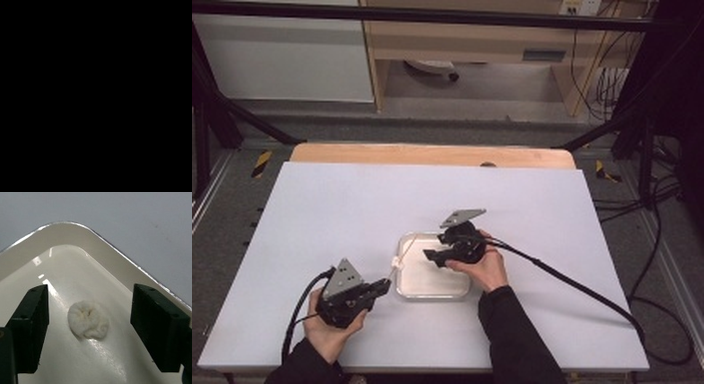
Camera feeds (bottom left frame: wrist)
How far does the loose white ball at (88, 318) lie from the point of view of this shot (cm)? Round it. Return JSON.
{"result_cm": 11}
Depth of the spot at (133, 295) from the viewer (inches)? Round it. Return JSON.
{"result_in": 4}
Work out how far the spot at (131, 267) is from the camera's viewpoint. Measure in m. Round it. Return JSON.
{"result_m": 0.13}
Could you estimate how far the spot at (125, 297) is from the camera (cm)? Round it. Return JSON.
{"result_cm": 13}
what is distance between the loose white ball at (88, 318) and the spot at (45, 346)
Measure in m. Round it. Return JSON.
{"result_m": 0.03}
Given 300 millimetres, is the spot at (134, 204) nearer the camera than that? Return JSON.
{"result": true}
